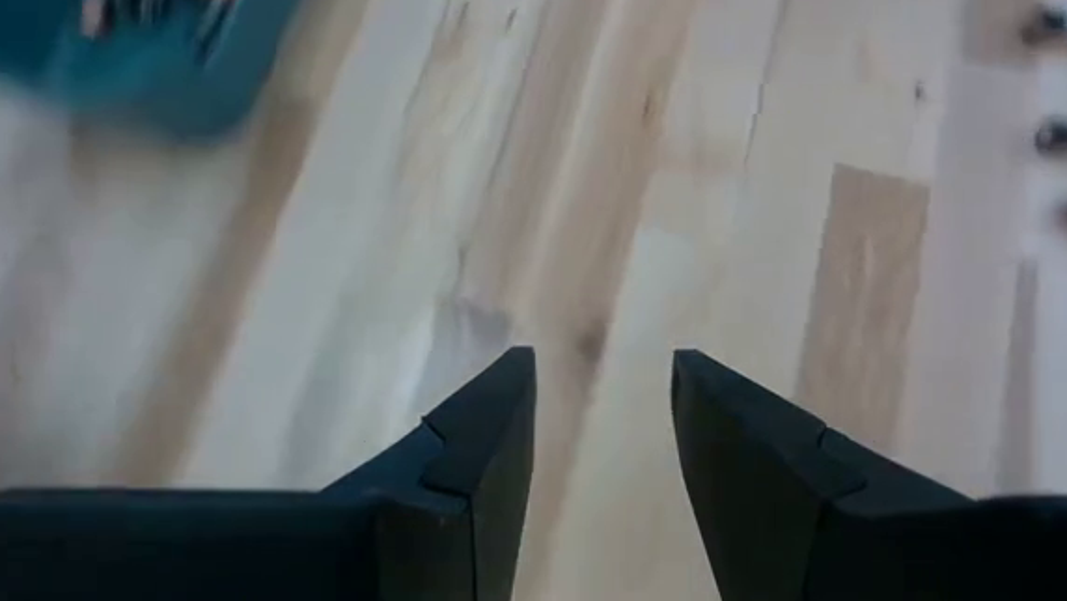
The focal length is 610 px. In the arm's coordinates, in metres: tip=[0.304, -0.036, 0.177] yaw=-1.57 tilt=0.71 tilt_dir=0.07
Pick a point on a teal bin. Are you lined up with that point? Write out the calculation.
Teal bin: at (137, 77)
Going straight down, the gripper lands at: (597, 455)
Error right in the image ≈ -0.184 m
Error up in the image ≈ 0.141 m
Image right, in the arm's axes = (cos(yaw), sin(yaw)) = (cos(-1.57), sin(-1.57)) = (0.001, -1.000)
Image up, in the arm's axes = (-sin(yaw), cos(yaw)) = (1.000, 0.001)
Move = error right · image right + error up · image up = -0.184 · (0.001, -1.000) + 0.141 · (1.000, 0.001) = (0.141, 0.184) m
New position = tip + move = (0.304, -0.036) + (0.141, 0.184) = (0.445, 0.148) m
Length of the move = √(0.141² + 0.184²) = 0.232 m
Lined up (within 0.02 m)? 0.232 ≥ 0.02, so no
